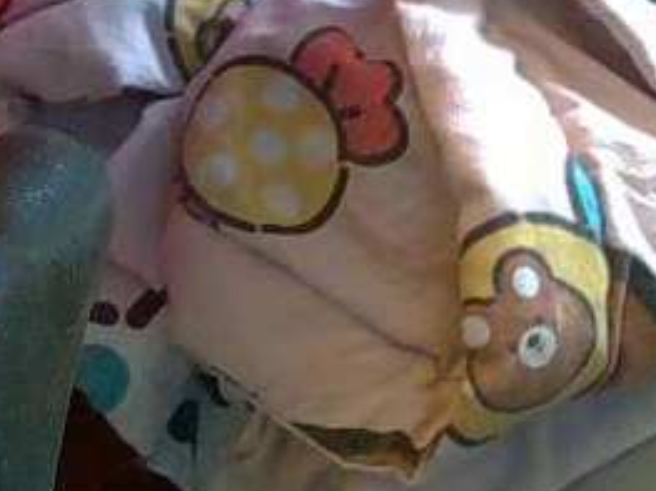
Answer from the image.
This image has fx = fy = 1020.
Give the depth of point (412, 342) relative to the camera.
Approximately 0.351 metres.
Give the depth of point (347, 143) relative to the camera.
Approximately 0.354 metres.
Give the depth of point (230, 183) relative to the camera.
Approximately 0.361 metres.
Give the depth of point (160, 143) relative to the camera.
Approximately 0.382 metres.
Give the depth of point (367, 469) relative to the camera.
Approximately 0.336 metres.
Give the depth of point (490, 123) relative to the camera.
Approximately 0.327 metres.
